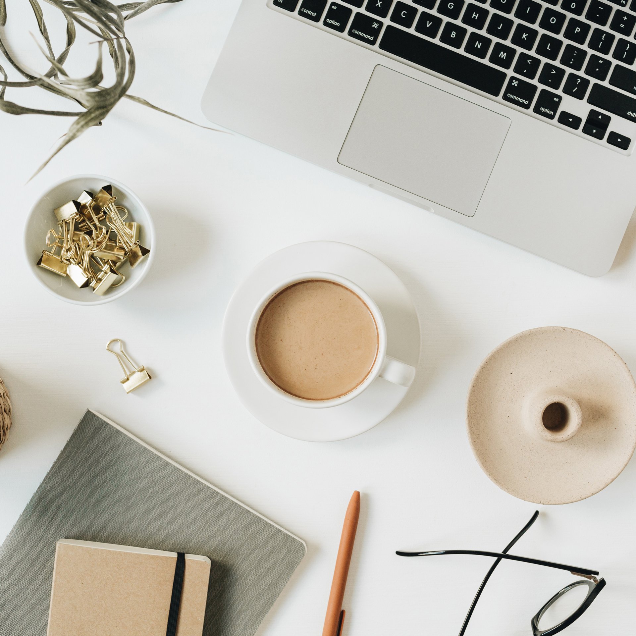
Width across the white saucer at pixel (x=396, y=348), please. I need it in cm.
About 14.5 cm across.

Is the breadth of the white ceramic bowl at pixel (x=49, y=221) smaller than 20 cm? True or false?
true

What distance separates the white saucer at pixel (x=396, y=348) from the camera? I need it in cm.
The camera is 57.5 cm from the white saucer at pixel (x=396, y=348).

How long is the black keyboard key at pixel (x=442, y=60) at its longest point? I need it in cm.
It's 9.1 cm long.

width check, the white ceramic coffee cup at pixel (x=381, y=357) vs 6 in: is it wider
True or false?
false

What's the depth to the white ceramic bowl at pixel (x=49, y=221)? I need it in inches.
I'd say 22.1 in.

